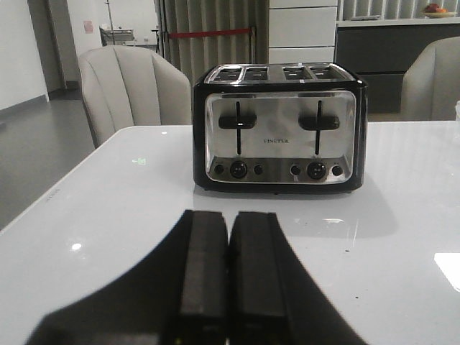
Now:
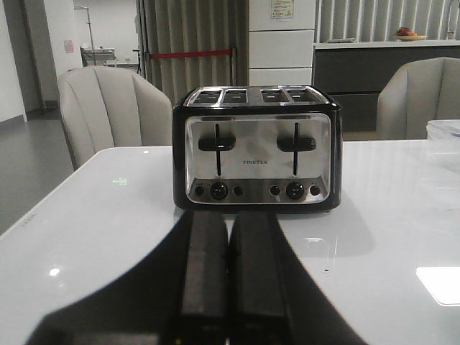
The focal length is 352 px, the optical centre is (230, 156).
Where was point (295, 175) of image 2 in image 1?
[316, 155]
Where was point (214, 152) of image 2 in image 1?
[234, 130]
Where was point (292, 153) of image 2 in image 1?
[314, 132]
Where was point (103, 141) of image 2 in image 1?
[123, 121]
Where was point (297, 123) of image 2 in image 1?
[320, 101]
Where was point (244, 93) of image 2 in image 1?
[265, 70]
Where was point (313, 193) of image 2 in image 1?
[334, 173]
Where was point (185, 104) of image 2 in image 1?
[206, 81]
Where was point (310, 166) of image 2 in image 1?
[332, 145]
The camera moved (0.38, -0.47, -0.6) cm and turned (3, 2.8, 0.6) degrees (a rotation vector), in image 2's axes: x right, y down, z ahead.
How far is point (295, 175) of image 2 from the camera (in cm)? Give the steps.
Same point in image 1: (316, 155)
Lens distortion: small
Corrected for the turn = (316, 155) rotated by (-3, -2.8, -0.6) degrees = (298, 173)
Shift in x = 298 - 295 = 3 px, too small to triangulate
Depth ≈ 53.6 cm
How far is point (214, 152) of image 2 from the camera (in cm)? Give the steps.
Same point in image 1: (234, 130)
Lens distortion: small
Corrected for the turn = (234, 130) rotated by (-3, -2.8, -0.6) degrees = (217, 149)
Shift in x = 217 - 214 = 3 px, too small to triangulate
Depth ≈ 52.8 cm
